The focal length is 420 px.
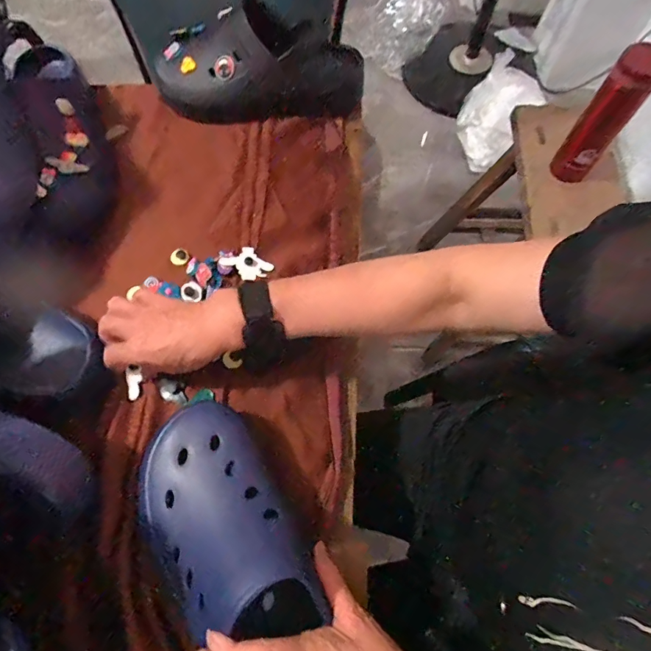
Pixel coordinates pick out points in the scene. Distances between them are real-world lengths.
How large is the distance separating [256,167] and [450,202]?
804 millimetres

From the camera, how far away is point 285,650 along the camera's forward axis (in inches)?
10.36

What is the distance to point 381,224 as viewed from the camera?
123.8 centimetres

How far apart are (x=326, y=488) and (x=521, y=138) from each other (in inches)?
25.20

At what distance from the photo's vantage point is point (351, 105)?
0.581 metres

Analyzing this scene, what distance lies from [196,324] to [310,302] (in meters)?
0.101

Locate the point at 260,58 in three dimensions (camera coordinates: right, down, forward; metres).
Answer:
(-0.077, -0.311, 0.510)

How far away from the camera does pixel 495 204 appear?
968mm

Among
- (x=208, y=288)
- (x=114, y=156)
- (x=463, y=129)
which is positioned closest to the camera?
(x=208, y=288)

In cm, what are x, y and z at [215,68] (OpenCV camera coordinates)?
(-13.5, -31.1, 52.7)

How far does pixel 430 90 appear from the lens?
1217 millimetres

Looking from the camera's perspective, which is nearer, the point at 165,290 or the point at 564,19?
the point at 165,290

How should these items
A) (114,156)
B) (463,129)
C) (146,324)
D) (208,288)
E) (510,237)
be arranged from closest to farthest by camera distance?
(146,324)
(208,288)
(114,156)
(510,237)
(463,129)

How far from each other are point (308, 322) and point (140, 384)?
0.197 metres

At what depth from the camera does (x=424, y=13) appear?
1.258 meters

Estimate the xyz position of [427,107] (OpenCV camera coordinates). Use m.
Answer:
(0.281, -0.609, 1.248)

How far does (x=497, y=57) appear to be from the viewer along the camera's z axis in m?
1.144

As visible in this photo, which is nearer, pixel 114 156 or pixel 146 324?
pixel 146 324

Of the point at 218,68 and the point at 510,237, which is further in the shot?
the point at 510,237

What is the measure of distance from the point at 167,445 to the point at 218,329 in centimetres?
10.7

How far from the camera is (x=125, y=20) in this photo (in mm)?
596

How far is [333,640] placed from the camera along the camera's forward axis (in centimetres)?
27.7

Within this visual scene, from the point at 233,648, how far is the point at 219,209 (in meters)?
0.444
